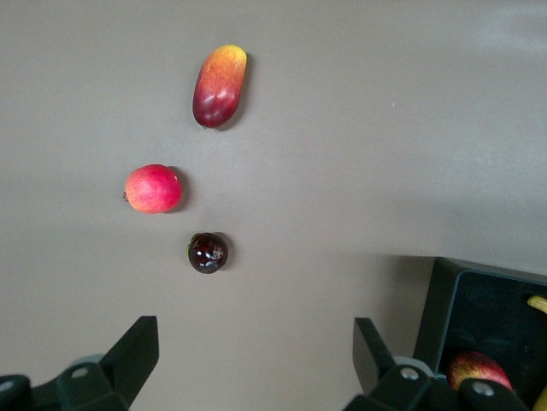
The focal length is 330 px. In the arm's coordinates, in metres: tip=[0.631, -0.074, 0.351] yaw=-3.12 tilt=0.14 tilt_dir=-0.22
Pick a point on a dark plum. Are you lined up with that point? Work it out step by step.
Dark plum: at (208, 248)
Going straight down, the gripper lands at: (301, 236)
Error right in the picture ≈ -0.135 m
Error up in the picture ≈ -0.012 m
Picture right, in the arm's axes = (cos(yaw), sin(yaw)) = (cos(-3.12), sin(-3.12)) = (-1.000, -0.022)
Picture up, in the arm's axes = (-sin(yaw), cos(yaw)) = (0.022, -1.000)
Move = error right · picture right + error up · picture up = -0.135 · (-1.000, -0.022) + (-0.012) · (0.022, -1.000) = (0.135, 0.015) m
New position = tip + move = (0.631, -0.074) + (0.135, 0.015) = (0.766, -0.059) m
Distance to move = √(0.135² + 0.015²) = 0.136 m
Lined up (within 0.02 m)? 0.136 ≥ 0.02, so no
